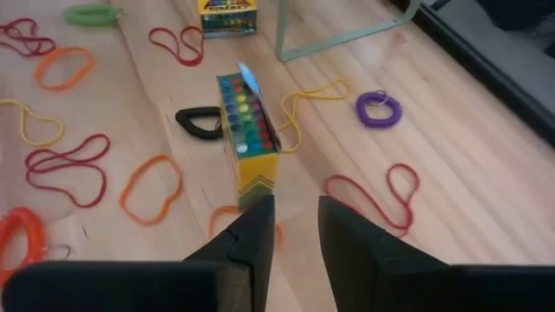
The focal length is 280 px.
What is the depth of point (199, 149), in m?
0.28
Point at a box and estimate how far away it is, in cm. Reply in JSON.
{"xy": [228, 16], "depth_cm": 35.1}
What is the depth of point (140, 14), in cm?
37.1
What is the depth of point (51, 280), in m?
0.03
